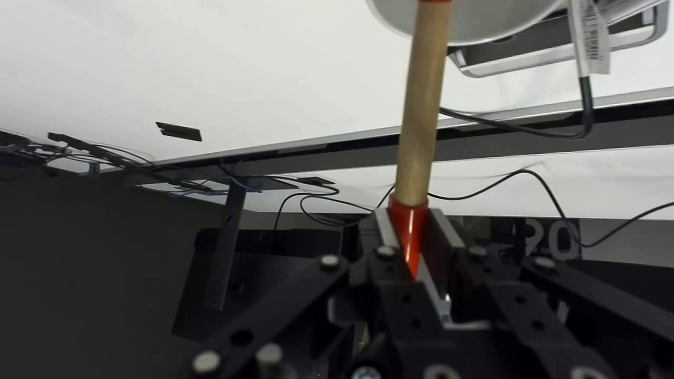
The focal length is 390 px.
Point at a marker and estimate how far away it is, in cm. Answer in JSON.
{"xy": [421, 110], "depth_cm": 15.0}
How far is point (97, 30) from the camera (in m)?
0.412
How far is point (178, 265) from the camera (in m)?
1.689
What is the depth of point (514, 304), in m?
0.095
